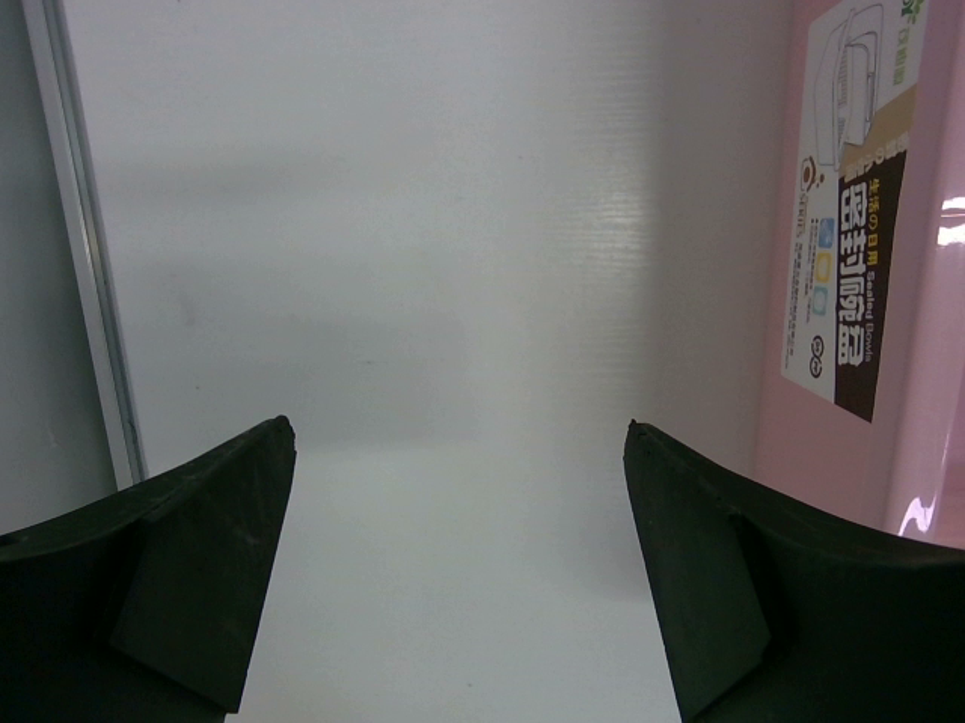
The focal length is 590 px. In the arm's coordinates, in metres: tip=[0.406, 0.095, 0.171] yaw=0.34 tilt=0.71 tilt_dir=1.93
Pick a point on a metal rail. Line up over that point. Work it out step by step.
Metal rail: at (92, 286)
Spot straight below the gripper: (479, 349)
Error right in the picture ≈ -0.201 m
Error up in the picture ≈ 0.034 m
Picture right, in the arm's axes = (cos(yaw), sin(yaw)) = (cos(0.34), sin(0.34)) = (0.943, 0.333)
Picture up, in the arm's axes = (-sin(yaw), cos(yaw)) = (-0.333, 0.943)
Move = error right * picture right + error up * picture up = -0.201 * (0.943, 0.333) + 0.034 * (-0.333, 0.943) = (-0.201, -0.035) m
New position = tip + move = (0.406, 0.095) + (-0.201, -0.035) = (0.205, 0.060) m
Length of the move = sqrt((-0.201)^2 + (-0.035)^2) = 0.204 m
Already lined up (within 0.02 m)? 0.204 >= 0.02, so no
